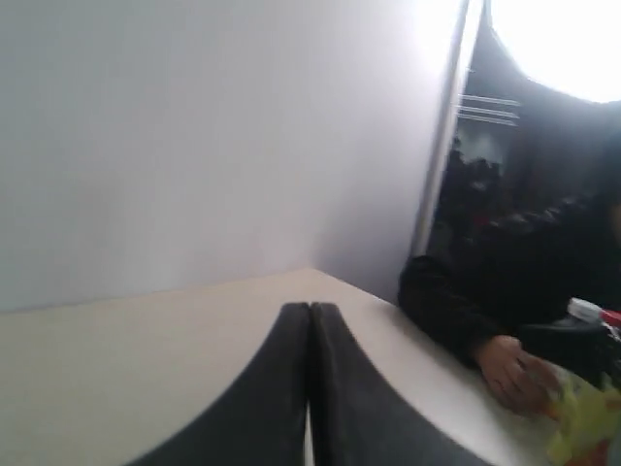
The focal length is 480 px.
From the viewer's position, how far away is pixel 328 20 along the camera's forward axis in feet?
3.100

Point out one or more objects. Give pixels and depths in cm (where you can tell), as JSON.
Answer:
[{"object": "bottles", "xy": [584, 311]}, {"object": "black sleeve", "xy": [456, 301], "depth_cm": 84.2}]

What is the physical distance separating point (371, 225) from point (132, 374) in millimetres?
806

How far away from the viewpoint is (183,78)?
2.480 feet

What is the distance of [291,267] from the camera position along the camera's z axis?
1.091 metres

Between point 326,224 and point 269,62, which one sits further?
point 326,224

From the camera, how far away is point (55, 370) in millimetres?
554

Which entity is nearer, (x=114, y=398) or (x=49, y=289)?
(x=114, y=398)

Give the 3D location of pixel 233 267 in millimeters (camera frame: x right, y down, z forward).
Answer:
(-151, 113, 956)

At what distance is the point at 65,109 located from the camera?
643 millimetres

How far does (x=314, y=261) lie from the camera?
3.765 ft

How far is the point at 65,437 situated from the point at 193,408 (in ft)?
0.431

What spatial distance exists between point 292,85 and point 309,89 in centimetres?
4.7

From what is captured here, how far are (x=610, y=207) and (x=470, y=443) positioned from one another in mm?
454

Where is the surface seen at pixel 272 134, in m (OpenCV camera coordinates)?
(-0.071, -0.149, 0.924)

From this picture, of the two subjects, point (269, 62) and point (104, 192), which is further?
point (269, 62)

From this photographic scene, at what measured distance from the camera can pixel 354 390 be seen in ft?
0.255

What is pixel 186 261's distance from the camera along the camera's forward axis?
86.5 centimetres
